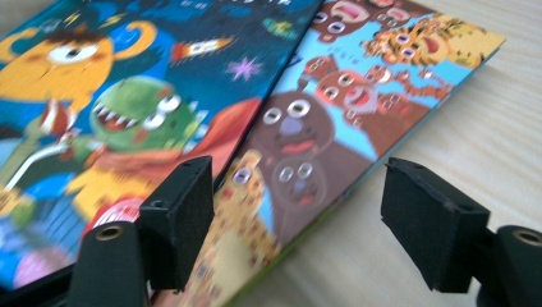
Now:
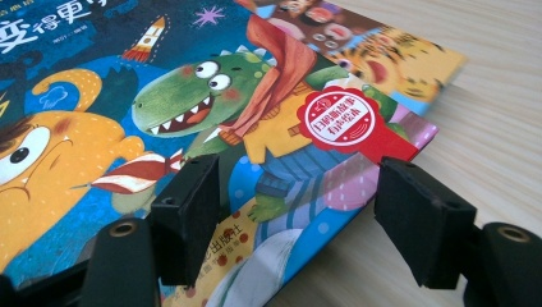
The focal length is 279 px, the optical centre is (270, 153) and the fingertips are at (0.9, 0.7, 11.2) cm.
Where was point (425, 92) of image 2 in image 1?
[469, 61]
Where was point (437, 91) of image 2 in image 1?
[479, 62]
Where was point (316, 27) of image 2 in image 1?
[380, 9]
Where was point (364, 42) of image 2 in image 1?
[420, 23]
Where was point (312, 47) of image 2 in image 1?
[373, 27]
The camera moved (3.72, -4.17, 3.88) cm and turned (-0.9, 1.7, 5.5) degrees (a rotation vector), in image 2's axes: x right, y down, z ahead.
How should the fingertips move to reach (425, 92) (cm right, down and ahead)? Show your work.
Same point in image 1: (469, 61)
Lens distortion: small
With the camera's turn undone = (469, 61) rotated by (0.9, -1.7, -5.5) degrees = (448, 40)
Shift in y = 40 - 92 = -52 px
Pixels from centre = 40 - 153 = -113 px
Depth = (focal length · move down - pixels from centre · move ahead) / shift = (279 · (-4.17) - (-113) · 3.88) / (-52) = (-1163.43 - (-438.44)) / (-52) = -724.99 / (-52) = 13.9 cm
Right of the camera = (x - centre x) · depth / focal length = (425 - 270) · 13.9 / 279 = 7.7 cm
Down from the camera = (y - centre y) · depth / focal length = (92 - 153) · 13.9 / 279 = -3.0 cm
From the fingertips = (right, down, depth) - fingertips = (7.7, -3.0, 13.9) - (0.9, 0.7, 11.2) = (6.8, -3.7, 2.7) cm
Between the fingers? no
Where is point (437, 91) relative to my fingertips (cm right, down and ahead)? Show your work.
Same point in image 1: (479, 62)
Lens distortion: small
With the camera's turn undone = (479, 62) rotated by (0.9, -1.7, -5.5) degrees = (458, 40)
Shift in y = 40 - 91 = -51 px
Pixels from centre = 40 - 153 = -113 px
Depth = (focal length · move down - pixels from centre · move ahead) / shift = (279 · (-4.17) - (-113) · 3.88) / (-51) = (-1163.43 - (-438.44)) / (-51) = -724.99 / (-51) = 14.2 cm
Right of the camera = (x - centre x) · depth / focal length = (437 - 270) · 14.2 / 279 = 8.5 cm
Down from the camera = (y - centre y) · depth / focal length = (91 - 153) · 14.2 / 279 = -3.2 cm
From the fingertips = (right, down, depth) - fingertips = (8.5, -3.2, 14.2) - (0.9, 0.7, 11.2) = (7.6, -3.9, 3.0) cm
Between the fingers? no
